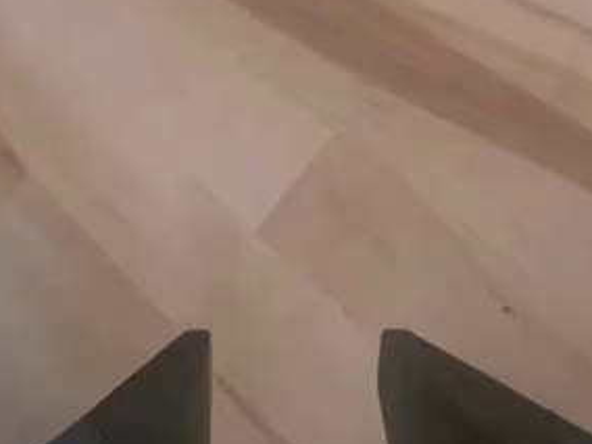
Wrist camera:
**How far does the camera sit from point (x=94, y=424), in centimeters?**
7.0 centimeters

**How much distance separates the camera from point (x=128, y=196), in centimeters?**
27.1 centimeters

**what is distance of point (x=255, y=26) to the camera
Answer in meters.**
0.268 meters

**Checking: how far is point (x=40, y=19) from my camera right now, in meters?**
0.308 meters

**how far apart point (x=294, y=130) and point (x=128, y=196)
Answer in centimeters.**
7.4 centimeters

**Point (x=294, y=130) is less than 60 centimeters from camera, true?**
yes

